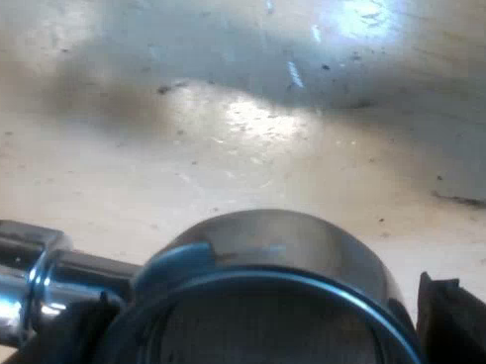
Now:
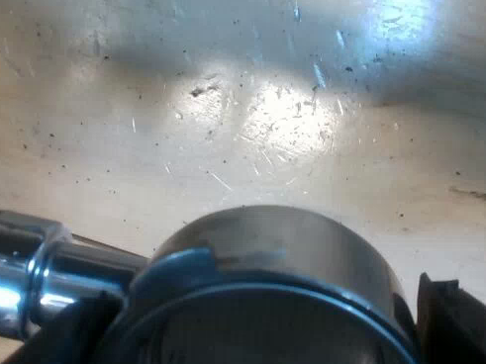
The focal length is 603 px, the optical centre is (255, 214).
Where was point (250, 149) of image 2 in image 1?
[222, 150]
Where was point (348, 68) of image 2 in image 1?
[325, 66]
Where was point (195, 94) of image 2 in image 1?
[162, 91]
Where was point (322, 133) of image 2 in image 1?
[298, 134]
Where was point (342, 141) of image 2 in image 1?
[320, 143]
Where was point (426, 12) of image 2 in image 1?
[407, 8]
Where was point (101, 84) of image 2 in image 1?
[60, 79]
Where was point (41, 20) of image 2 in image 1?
out of view
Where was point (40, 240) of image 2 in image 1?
moved
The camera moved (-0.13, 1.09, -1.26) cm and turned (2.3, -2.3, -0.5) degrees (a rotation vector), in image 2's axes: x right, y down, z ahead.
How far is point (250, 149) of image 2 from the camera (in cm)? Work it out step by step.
Same point in image 1: (222, 150)
Lens distortion: small
Without the rotation = (222, 150) rotated by (-2.3, 2.3, 0.5) degrees = (247, 174)
Disparity in y = 174 − 149 = 25 px
Pixels from centre = 174 − 214 = -40 px
Depth = (focal length × move down − pixels from centre × move ahead) ÷ disparity = (603 × 1.09 − (-40) × (-1.26)) ÷ 25 = (657.27 − 50.4) ÷ 25 = 606.87 ÷ 25 = 24.3 cm
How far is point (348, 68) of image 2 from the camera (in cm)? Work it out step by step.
Same point in image 1: (325, 66)
Lens distortion: small
Without the rotation = (325, 66) rotated by (-2.3, 2.3, 0.5) degrees = (350, 91)
Disparity in y = 91 − 68 = 23 px
Pixels from centre = 91 − 214 = -123 px
Depth = (focal length × move down − pixels from centre × move ahead) ÷ disparity = (603 × 1.09 − (-123) × (-1.26)) ÷ 23 = (657.27 − 154.98) ÷ 23 = 502.29 ÷ 23 = 21.8 cm
